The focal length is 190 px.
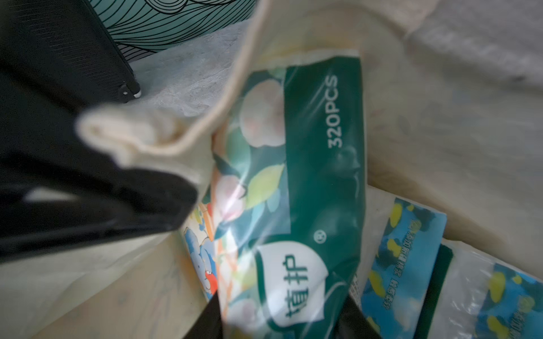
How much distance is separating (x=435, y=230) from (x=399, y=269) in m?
0.035

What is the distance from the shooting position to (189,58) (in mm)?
451

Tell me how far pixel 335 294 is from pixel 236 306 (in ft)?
0.105

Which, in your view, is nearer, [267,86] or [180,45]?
[267,86]

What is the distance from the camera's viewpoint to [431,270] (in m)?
0.124

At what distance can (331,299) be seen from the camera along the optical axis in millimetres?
61

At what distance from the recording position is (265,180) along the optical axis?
0.198ft

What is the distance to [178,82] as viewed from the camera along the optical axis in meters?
0.418

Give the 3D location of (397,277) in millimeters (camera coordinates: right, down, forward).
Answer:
(84, 71, 132)

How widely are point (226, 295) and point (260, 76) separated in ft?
0.220

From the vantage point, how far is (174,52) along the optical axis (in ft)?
1.481

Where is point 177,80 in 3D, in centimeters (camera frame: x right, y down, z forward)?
(-21.8, -17.9, 42.0)

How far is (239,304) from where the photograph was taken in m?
0.061

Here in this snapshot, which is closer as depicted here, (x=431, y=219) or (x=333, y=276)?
(x=333, y=276)

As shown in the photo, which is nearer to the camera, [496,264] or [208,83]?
[496,264]

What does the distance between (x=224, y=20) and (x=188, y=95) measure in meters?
0.264

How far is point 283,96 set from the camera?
0.192 feet
